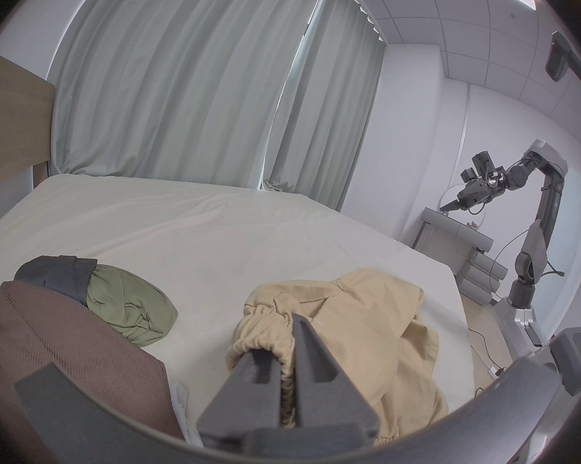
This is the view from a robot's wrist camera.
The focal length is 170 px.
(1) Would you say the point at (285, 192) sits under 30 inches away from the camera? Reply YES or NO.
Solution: NO
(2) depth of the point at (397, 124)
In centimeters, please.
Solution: 170 centimeters
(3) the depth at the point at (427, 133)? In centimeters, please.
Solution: 155 centimeters
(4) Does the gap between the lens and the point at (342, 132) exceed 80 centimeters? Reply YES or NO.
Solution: YES
